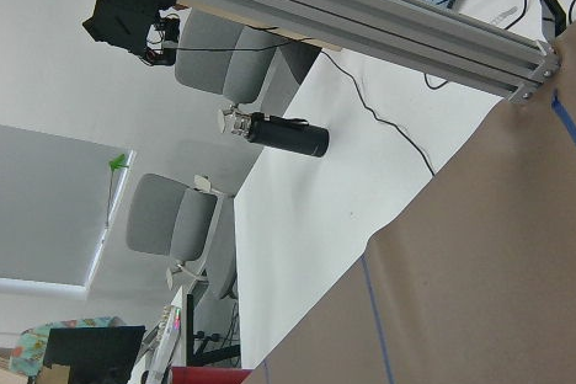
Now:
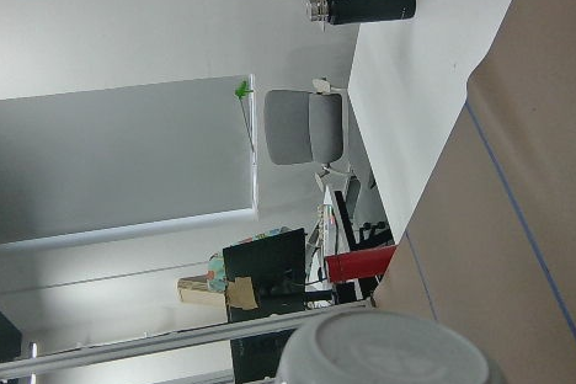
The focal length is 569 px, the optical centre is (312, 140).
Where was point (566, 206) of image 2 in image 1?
[436, 379]
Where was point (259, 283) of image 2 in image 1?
[76, 376]
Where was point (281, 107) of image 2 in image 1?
[153, 192]
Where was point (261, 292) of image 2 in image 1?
out of view
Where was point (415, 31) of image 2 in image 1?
[321, 169]
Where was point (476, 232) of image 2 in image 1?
[342, 380]
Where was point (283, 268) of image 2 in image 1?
[109, 365]
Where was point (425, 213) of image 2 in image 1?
[291, 347]
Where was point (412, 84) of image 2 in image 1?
[305, 216]
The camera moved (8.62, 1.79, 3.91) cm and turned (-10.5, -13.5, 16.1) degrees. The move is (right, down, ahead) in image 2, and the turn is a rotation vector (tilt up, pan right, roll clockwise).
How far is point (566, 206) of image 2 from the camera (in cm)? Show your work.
In image 1: (436, 379)
Lens distortion: small
Corrected for the turn = (436, 379) rotated by (10.5, 13.5, -16.1) degrees = (626, 218)
Parallax in x = 626 - 566 = 60 px
Pixels from centre = 626 - 312 = 314 px
Depth = (focal length * move right - pixels from centre * move ahead) / parallax = (569 * 8.62 - 314 * 3.91) / 60 = (4904.78 - 1227.74) / 60 = 3677.04 / 60 = 61.3 cm
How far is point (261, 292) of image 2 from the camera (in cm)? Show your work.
In image 1: out of view, so can't triangulate
Depth by eye ~ 224.7 cm
